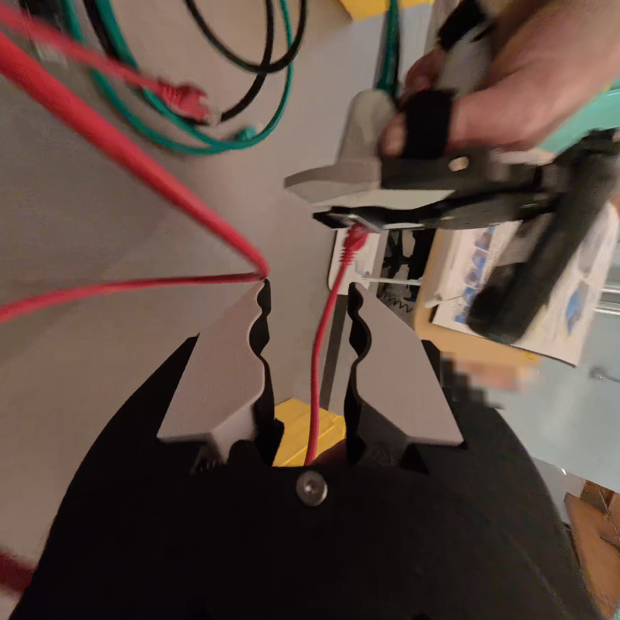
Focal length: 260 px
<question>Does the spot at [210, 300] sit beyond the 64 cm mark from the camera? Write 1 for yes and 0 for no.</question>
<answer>0</answer>
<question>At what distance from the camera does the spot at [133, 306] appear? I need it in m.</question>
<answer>Approx. 0.225 m.</answer>
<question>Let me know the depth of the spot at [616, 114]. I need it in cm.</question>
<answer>Approx. 327.0 cm.</answer>
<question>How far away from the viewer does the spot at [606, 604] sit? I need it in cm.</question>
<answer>Approx. 357.8 cm.</answer>
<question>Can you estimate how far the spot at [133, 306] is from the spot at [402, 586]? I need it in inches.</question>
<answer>Approx. 10.0 in.</answer>
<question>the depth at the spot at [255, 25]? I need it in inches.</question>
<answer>Approx. 10.0 in.</answer>
